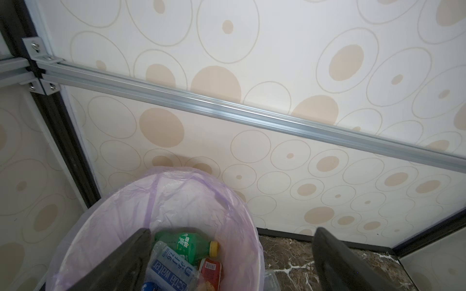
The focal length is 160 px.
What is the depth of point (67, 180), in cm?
44.1
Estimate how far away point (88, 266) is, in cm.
23.9
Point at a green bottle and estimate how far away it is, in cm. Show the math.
Location: (188, 244)
Opposite edges: (155, 234), (214, 257)
Span in the image = sqrt((214 - 155)**2 + (257 - 234)**2) = 63 px
Actual span ~ 15.8 cm
Distance from the camera = focal length * actual span / span in the image = 160 * 15.8 / 63 = 40.1 cm
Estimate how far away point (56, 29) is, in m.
0.280
